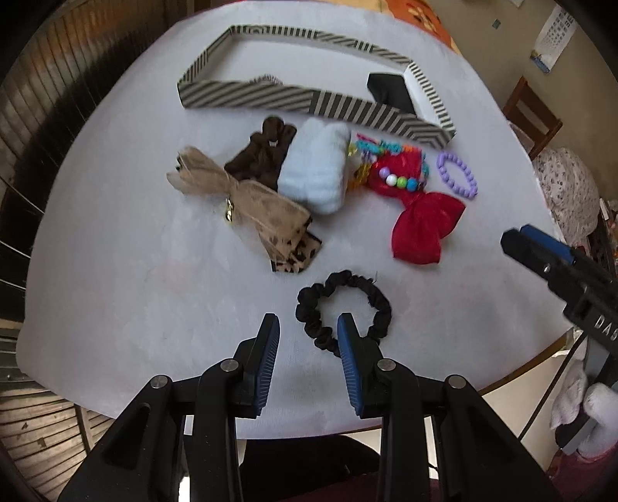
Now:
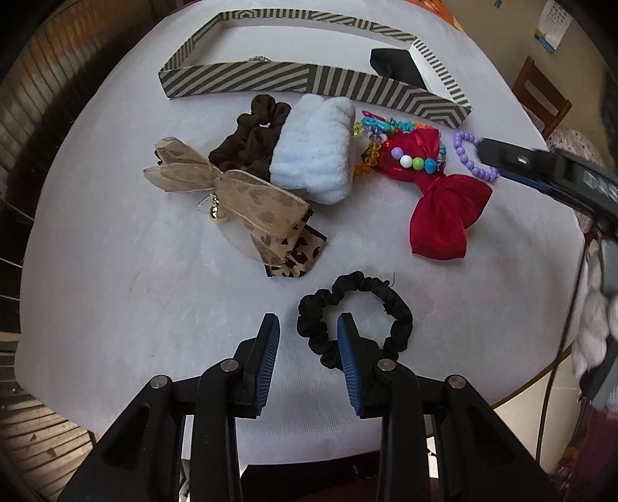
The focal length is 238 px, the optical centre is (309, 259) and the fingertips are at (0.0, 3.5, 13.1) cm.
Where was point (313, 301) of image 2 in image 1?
[309, 293]
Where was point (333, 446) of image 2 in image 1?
[324, 421]
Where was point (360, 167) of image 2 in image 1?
[352, 183]
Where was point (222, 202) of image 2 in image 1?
[236, 207]
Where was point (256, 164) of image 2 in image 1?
[266, 176]
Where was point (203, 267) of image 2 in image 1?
[216, 262]
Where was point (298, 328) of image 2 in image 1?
[296, 314]
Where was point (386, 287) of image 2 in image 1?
[369, 284]
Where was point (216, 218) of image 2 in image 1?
[230, 220]
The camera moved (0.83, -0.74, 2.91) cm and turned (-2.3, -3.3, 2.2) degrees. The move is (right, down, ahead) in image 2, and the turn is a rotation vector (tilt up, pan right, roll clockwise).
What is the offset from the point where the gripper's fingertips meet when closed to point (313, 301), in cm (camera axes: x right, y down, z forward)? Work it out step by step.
Match in image 1: (309, 293)
Lens distortion: small
Without the rotation = (309, 293) rotated by (2.3, 3.3, -2.2) degrees = (324, 283)
Parallax in y = 283 - 301 = -18 px
Pixels from centre = 283 - 259 = 24 px
Depth = (focal length · move down - pixels from centre · move ahead) / parallax = (238 · (-0.74) - 24 · 2.91) / (-18) = (-176.12 - 69.84) / (-18) = -245.96 / (-18) = 13.7 cm
Right of the camera = (x - centre x) · depth / focal length = (313 - 309) · 13.7 / 238 = 0.2 cm
Down from the camera = (y - centre y) · depth / focal length = (301 - 259) · 13.7 / 238 = 2.4 cm
From the fingertips = (right, down, depth) - fingertips = (0.2, 2.4, 13.7) - (0.0, 3.5, 13.1) = (0.2, -1.1, 0.6) cm
Between the fingers? maybe
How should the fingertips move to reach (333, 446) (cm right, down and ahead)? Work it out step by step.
Match in image 1: (324, 421)
Lens distortion: too large to triangulate
Depth ≈ 11.7 cm
Right of the camera ≈ 1.6 cm
Down from the camera ≈ 12.0 cm
From the fingertips = (right, down, depth) - fingertips = (1.6, 12.0, 11.7) - (0.0, 3.5, 13.1) = (1.6, 8.5, -1.4) cm
Between the fingers? no
